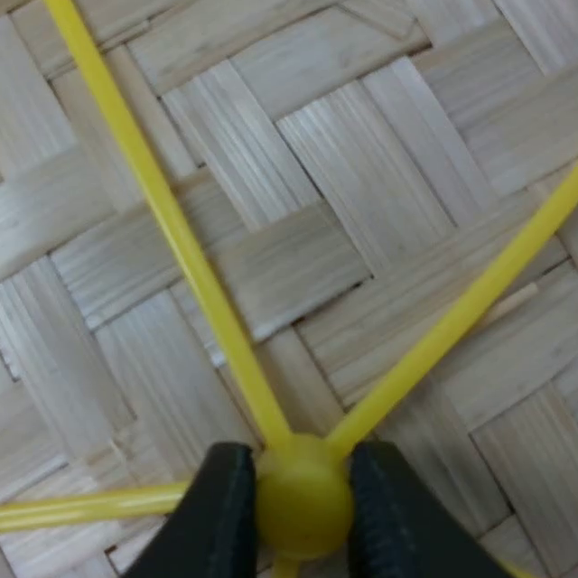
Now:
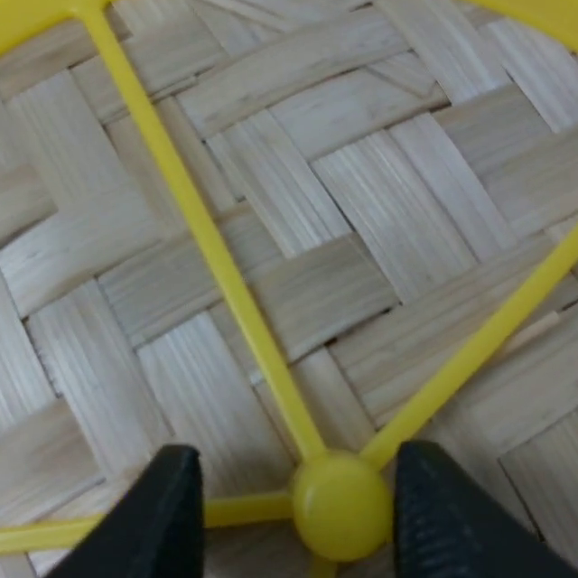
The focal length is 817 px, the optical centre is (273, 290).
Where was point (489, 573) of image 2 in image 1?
on the gripper
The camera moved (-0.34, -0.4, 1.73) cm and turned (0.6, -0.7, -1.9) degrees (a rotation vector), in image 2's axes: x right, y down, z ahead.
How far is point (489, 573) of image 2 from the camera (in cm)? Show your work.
Same point in image 1: it moves with the camera, so can't triangulate
Estimated depth ≈ 8.0 cm
